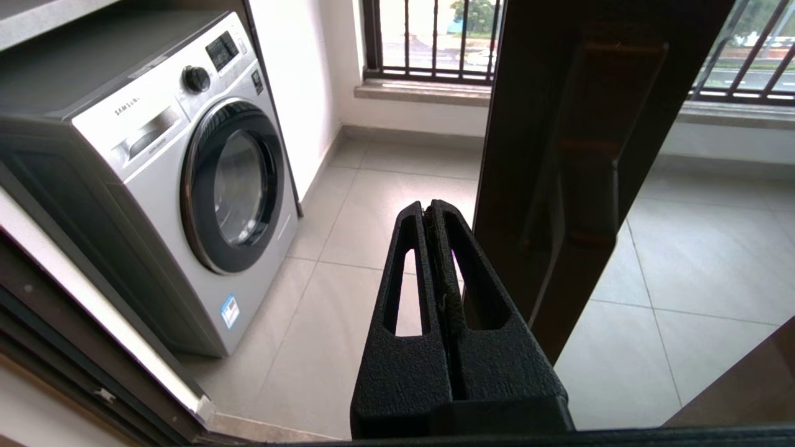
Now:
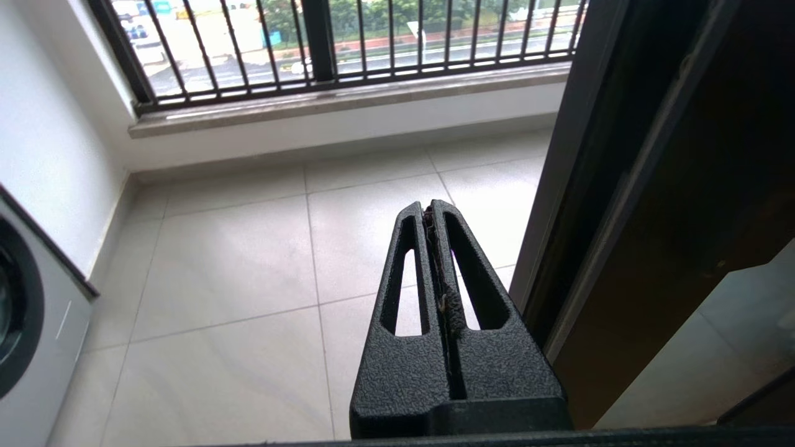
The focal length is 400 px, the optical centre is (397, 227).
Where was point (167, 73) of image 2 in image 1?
[398, 48]
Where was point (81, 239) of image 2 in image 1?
[304, 170]
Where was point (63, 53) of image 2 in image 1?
[331, 19]
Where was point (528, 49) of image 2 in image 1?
[775, 86]
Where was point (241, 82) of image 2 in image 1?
[456, 66]
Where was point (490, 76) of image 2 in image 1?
[715, 108]
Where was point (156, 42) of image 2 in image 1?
[399, 20]
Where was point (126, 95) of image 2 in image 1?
[362, 60]
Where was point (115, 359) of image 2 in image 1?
[306, 269]
